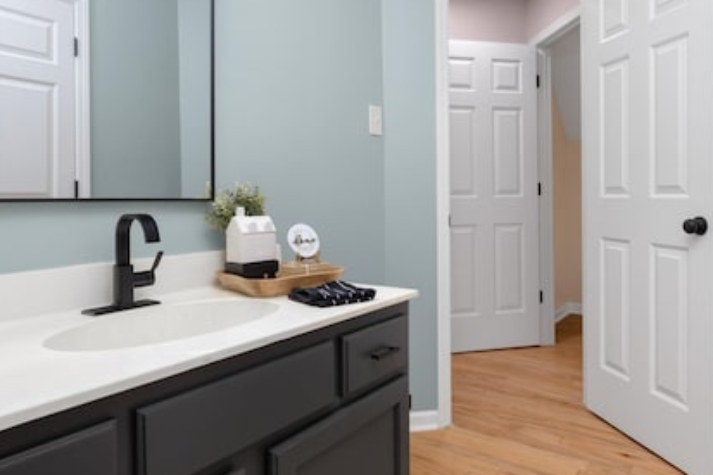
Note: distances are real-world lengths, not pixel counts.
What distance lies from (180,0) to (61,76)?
0.42 m

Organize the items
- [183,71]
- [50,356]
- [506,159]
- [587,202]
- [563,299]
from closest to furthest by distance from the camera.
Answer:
[50,356] → [183,71] → [587,202] → [506,159] → [563,299]

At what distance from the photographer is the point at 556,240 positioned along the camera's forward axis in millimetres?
3993

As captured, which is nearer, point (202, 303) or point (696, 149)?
point (202, 303)

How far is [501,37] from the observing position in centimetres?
360

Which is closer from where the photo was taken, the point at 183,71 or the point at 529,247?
the point at 183,71

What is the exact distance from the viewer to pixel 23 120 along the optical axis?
1.24 m

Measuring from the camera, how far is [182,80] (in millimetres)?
1542

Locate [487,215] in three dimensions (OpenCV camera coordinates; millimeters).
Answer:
(860, -148, 3351)

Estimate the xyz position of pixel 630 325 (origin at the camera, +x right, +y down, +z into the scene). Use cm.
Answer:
(114, 36, 208)

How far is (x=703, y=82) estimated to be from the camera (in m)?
1.62

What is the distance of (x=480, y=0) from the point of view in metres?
3.55

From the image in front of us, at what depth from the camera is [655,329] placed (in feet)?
6.35

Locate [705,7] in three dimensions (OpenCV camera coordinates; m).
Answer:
(1.16, -0.77, 1.59)

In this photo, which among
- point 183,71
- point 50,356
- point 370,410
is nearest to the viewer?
point 50,356

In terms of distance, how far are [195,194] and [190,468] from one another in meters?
0.84

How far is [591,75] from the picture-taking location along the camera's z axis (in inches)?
88.2

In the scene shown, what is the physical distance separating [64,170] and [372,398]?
2.93 feet

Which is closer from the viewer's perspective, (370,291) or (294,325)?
(294,325)

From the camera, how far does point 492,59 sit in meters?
3.31

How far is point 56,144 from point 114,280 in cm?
34

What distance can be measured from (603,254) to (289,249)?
4.49ft

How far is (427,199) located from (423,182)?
76mm
